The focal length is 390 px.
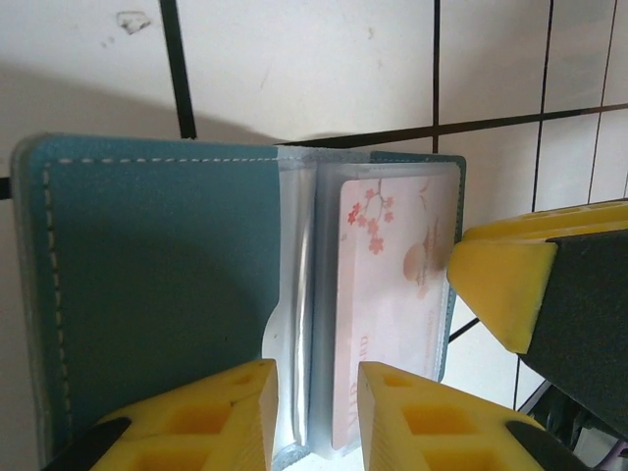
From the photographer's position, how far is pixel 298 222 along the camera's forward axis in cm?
10.4

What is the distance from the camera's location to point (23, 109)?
0.071 metres

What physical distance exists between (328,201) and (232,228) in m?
0.030

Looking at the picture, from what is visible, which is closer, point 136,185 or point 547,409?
point 136,185

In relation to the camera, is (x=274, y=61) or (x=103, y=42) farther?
(x=274, y=61)

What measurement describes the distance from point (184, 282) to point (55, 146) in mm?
33

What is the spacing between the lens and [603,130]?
0.282m

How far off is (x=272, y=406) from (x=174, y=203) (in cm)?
4.8

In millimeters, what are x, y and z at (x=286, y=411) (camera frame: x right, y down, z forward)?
(-8, 53, 117)

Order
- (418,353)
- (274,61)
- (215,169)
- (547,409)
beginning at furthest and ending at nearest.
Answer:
(547,409) > (418,353) > (274,61) > (215,169)

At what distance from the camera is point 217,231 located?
0.273 feet

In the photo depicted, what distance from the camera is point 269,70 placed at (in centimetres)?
10.2

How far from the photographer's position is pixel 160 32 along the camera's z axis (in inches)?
3.28

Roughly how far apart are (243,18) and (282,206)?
4.7cm

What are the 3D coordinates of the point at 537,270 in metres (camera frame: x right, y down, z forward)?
(0.061, 0.009, 0.104)

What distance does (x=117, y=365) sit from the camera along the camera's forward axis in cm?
7.1

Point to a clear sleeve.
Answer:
(294, 294)

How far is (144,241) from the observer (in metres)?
0.071
